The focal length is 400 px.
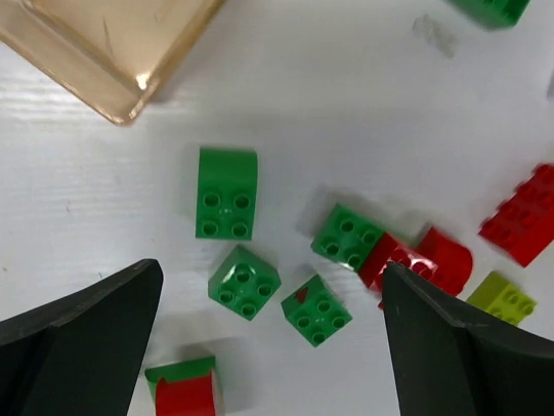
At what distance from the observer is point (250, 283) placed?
23.3 centimetres

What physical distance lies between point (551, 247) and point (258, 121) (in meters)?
0.23

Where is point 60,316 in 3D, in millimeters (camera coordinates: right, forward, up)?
(-50, 91, -25)

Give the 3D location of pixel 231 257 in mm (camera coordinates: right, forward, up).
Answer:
(-27, 241, -30)

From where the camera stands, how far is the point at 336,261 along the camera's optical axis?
240 mm

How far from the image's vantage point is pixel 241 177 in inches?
8.46

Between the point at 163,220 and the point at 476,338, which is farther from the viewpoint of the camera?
the point at 163,220

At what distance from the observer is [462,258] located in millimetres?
245

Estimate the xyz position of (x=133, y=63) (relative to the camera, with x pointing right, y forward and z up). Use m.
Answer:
(-0.073, 0.208, 0.074)

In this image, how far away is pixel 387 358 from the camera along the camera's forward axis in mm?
290

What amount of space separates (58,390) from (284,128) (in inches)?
6.92

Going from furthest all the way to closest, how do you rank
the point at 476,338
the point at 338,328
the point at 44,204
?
the point at 338,328, the point at 44,204, the point at 476,338

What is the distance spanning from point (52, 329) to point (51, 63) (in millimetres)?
111

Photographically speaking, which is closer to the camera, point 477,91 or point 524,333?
point 524,333

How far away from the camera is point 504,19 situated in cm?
20.9

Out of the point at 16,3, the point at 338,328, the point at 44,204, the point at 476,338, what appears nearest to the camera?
the point at 476,338

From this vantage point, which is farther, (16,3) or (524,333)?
(16,3)

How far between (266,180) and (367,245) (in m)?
0.07

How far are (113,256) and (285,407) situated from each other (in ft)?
0.54

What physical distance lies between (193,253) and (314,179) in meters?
0.09

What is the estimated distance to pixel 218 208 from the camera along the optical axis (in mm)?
216

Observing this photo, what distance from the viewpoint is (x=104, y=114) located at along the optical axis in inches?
6.07

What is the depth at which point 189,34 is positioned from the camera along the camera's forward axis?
20.8cm
